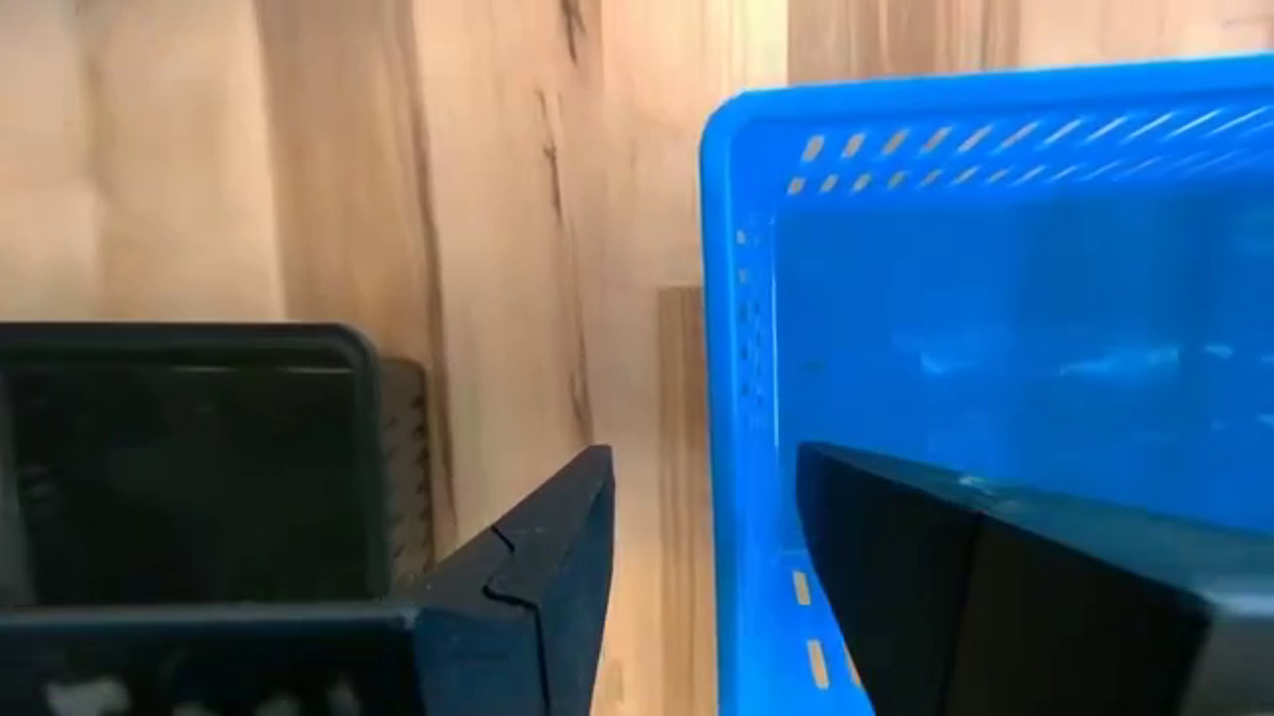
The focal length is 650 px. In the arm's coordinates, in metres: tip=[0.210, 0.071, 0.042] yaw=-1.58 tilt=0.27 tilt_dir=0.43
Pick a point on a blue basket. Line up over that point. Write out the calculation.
Blue basket: at (988, 235)
Where the gripper would land: (715, 408)
Gap right in the picture ≈ 0.064 m
Gap up in the picture ≈ 0.044 m
Picture right, in the arm's axes = (cos(yaw), sin(yaw)) = (cos(-1.58), sin(-1.58)) = (-0.009, -1.000)
Picture up, in the arm's axes = (-sin(yaw), cos(yaw)) = (1.000, -0.009)
Move = gap right × picture right + gap up × picture up = 0.064 × (-0.009, -1.000) + 0.044 × (1.000, -0.009) = (0.043, -0.064) m
New position = tip + move = (0.210, 0.071) + (0.043, -0.064) = (0.253, 0.007) m
Distance to move = √(0.043² + (-0.064)²) = 0.077 m
Lined up to begin with (within 0.02 m)? 0.077 ≥ 0.02, so no
